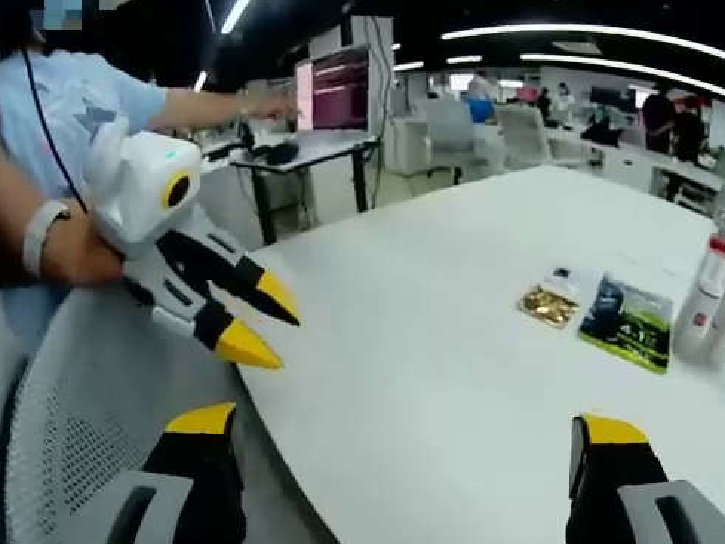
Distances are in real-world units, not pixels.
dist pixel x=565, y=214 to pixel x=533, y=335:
42.1 cm
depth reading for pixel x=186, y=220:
20.5 cm
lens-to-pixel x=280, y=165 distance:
59.0 cm
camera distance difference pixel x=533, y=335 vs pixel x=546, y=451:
10.8 cm
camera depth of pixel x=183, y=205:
18.8 cm
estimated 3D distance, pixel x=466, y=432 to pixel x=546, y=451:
6.5 cm
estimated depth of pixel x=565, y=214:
55.8 cm
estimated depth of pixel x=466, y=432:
20.7 cm
